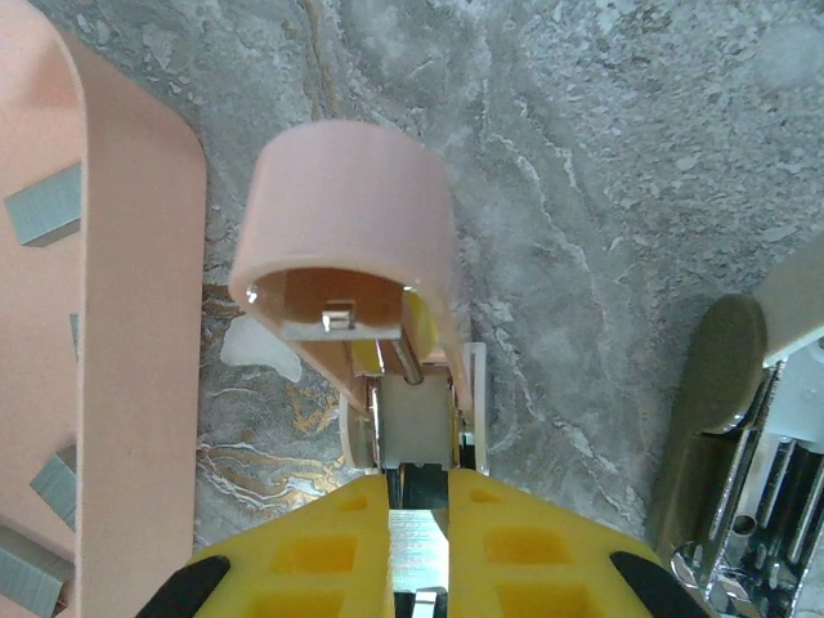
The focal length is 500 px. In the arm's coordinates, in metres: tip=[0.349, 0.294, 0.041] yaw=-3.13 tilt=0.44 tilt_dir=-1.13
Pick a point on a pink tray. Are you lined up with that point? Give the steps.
Pink tray: pixel (126, 273)
Where the gripper would land: (421, 495)
Gap right in the image ≈ -0.049 m
Gap up in the image ≈ 0.044 m
Image right, in the arm's axes = (cos(yaw), sin(yaw)) = (cos(-3.13), sin(-3.13)) = (-1.000, -0.012)
Image up, in the arm's axes = (-sin(yaw), cos(yaw)) = (0.012, -1.000)
Move = gap right · image right + gap up · image up = -0.049 · (-1.000, -0.012) + 0.044 · (0.012, -1.000) = (0.050, -0.043) m
New position = tip + move = (0.349, 0.294) + (0.050, -0.043) = (0.399, 0.251) m
Length of the move = √(0.050² + (-0.043)²) = 0.066 m
Lined up (within 0.02 m)? 0.066 ≥ 0.02, so no
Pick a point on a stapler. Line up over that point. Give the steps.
Stapler: pixel (737, 511)
Where the gripper would land: (421, 495)
Gap right in the image ≈ 0.059 m
Gap up in the image ≈ -0.005 m
Image right, in the arm's axes = (cos(yaw), sin(yaw)) = (cos(-3.13), sin(-3.13)) = (-1.000, -0.012)
Image up, in the arm's axes = (-sin(yaw), cos(yaw)) = (0.012, -1.000)
Move = gap right · image right + gap up · image up = 0.059 · (-1.000, -0.012) + (-0.005) · (0.012, -1.000) = (-0.059, 0.004) m
New position = tip + move = (0.349, 0.294) + (-0.059, 0.004) = (0.290, 0.298) m
Length of the move = √((-0.059)² + 0.004²) = 0.059 m
Lined up before moving (within 0.02 m)? 0.059 ≥ 0.02, so no
